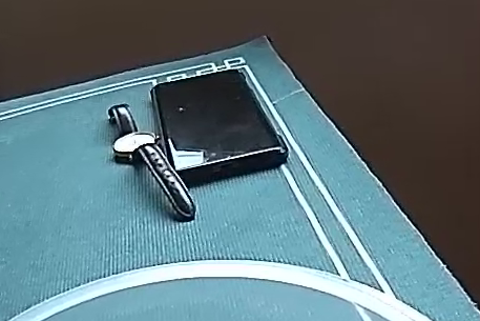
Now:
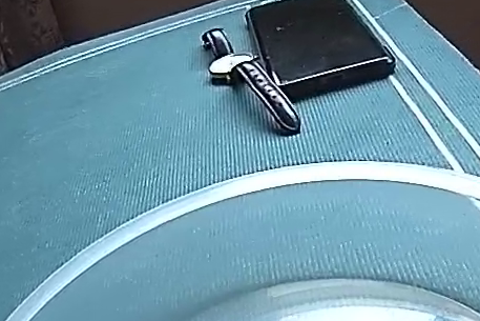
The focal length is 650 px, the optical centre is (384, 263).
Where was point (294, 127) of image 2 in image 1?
[189, 214]
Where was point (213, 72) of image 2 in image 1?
[117, 149]
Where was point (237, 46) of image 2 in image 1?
[141, 125]
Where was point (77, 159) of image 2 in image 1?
out of view
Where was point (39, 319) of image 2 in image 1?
out of view
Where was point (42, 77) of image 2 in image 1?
out of view
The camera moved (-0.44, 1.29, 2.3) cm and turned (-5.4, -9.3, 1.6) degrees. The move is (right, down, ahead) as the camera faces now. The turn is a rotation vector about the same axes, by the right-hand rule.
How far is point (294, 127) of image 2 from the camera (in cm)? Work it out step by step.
In image 1: (189, 214)
Lens distortion: too large to triangulate
Depth ≈ 33.3 cm
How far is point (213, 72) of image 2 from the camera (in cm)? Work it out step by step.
In image 1: (117, 149)
Lens distortion: too large to triangulate
Depth ≈ 40.0 cm
